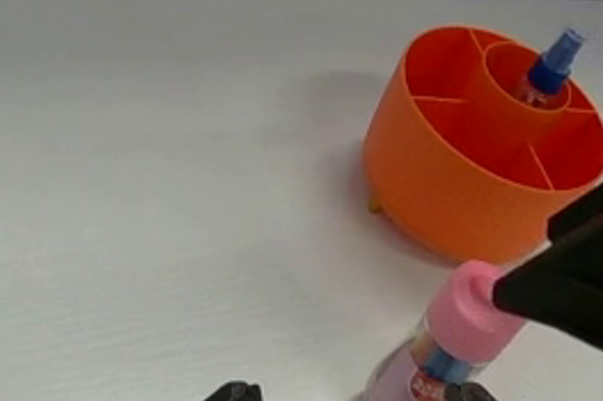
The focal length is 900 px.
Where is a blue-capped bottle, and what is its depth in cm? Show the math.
Pixel: (546, 74)
Endpoints: (531, 103), (581, 38)
Apparent size = sqrt((581 - 531)^2 + (103 - 38)^2) = 82 px
Real size ≈ 4.9 cm
Distance from the camera = focal length * real size / apparent size = 900 * 4.9 / 82 = 53.8 cm
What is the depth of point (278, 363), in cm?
50.3
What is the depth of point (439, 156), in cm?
52.8
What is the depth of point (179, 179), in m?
0.553
